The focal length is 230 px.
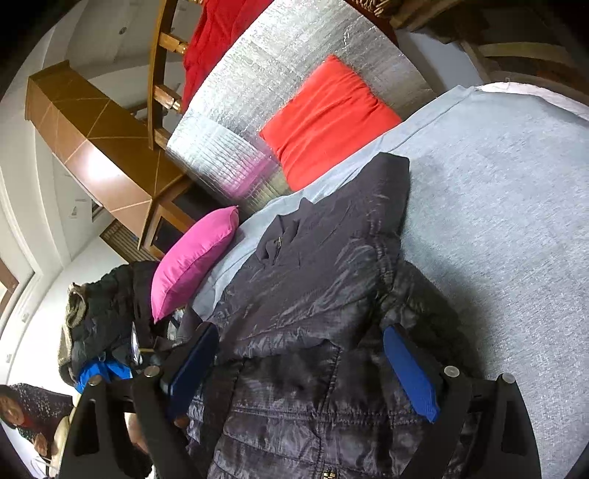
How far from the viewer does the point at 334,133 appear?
0.518 metres

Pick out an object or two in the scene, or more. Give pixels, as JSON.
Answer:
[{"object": "bed", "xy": [497, 206]}]

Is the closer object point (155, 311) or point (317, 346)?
point (317, 346)

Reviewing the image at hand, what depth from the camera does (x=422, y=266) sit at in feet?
0.546

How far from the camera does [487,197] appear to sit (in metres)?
0.140

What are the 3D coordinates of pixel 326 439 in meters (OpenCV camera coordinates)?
(0.017, 0.114, 0.109)

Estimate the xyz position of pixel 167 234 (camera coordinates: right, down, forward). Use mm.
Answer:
(-607, -112, 917)

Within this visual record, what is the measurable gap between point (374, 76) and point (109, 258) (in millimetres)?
4372

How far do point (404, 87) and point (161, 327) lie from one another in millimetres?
1146

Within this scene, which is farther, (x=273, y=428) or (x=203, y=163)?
(x=203, y=163)

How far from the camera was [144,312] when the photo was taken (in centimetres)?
63.8

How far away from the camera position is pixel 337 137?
51.5 cm

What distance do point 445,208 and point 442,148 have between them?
4.70 inches

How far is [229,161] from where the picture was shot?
0.841m

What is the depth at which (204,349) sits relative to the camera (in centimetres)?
9.2

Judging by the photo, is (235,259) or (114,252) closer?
(235,259)

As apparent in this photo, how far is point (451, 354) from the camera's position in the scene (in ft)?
0.311

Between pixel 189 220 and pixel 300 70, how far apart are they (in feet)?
2.377
